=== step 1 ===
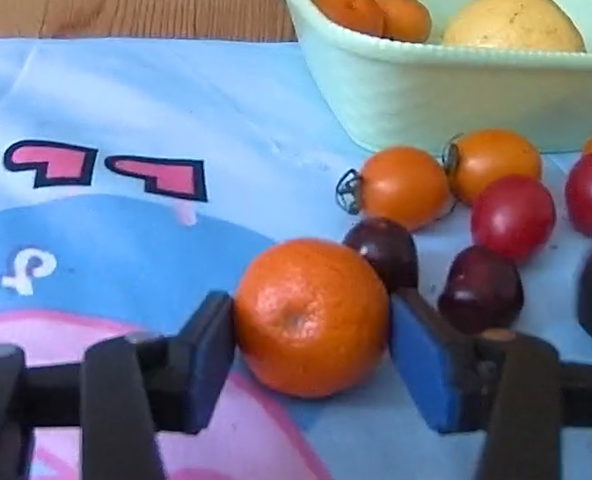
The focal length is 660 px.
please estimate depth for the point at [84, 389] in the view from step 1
roughly 9 centimeters
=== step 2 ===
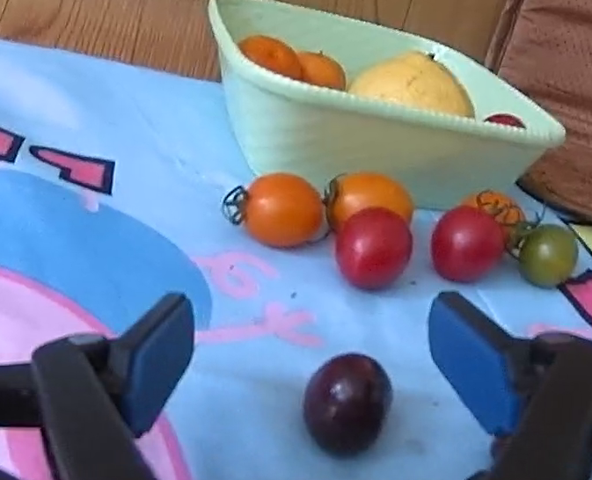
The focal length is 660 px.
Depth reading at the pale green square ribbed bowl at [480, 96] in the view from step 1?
roughly 23 centimeters
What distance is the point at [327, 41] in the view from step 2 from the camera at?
roughly 40 centimeters
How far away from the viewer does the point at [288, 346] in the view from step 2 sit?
roughly 20 centimeters
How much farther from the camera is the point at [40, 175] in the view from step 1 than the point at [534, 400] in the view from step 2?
14 centimeters
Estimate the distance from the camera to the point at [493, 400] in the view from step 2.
roughly 11 centimeters
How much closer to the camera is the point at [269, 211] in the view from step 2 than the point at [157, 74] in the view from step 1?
6 centimeters
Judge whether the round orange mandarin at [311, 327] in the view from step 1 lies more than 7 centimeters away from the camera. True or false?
true
